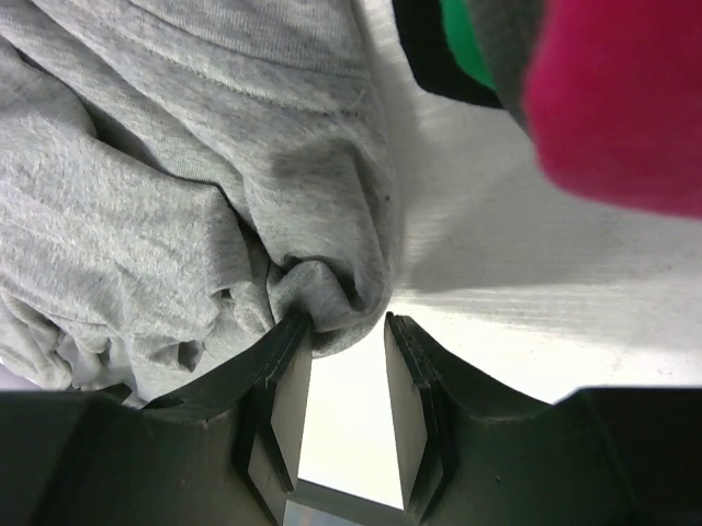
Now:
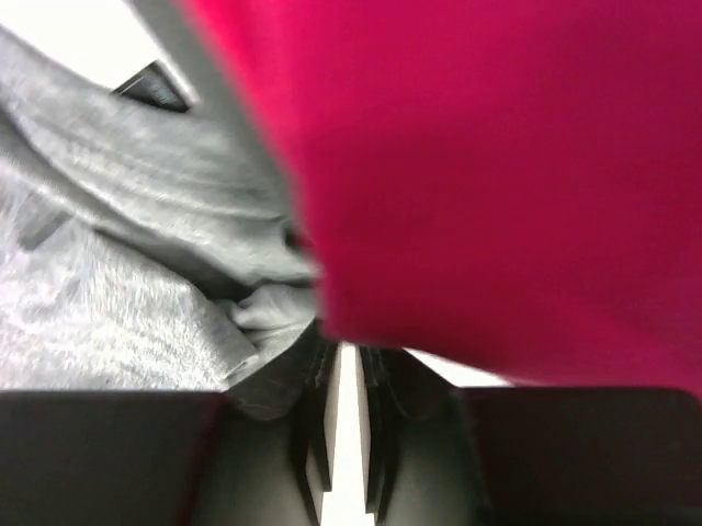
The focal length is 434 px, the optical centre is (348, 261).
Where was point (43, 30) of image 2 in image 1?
out of view
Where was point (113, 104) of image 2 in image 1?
out of view
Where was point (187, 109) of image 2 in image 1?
out of view
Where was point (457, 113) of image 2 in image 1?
out of view
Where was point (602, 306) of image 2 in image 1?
out of view
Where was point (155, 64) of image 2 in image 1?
out of view
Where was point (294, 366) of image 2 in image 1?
on the gripper
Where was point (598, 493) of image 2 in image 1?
on the gripper
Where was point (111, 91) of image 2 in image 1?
out of view
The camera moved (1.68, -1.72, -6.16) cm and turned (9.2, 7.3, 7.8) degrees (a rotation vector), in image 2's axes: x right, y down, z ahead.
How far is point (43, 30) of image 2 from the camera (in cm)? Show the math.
Same point in image 1: out of view, so can't triangulate
Estimated depth ≈ 12.9 cm
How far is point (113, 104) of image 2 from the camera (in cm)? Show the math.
Same point in image 1: out of view, so can't triangulate
Estimated depth ≈ 13.9 cm
